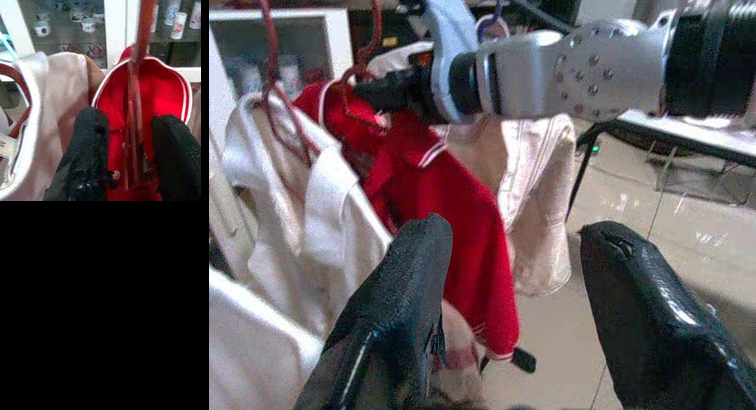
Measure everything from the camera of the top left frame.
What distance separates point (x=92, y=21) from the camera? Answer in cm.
~69.0 centimetres
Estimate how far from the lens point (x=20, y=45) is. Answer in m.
~0.699 metres
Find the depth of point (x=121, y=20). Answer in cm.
~58.1 centimetres
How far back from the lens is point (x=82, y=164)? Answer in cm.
~6.2 centimetres
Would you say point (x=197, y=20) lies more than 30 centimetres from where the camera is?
yes
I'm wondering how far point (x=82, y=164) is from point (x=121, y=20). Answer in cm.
~58.4 centimetres
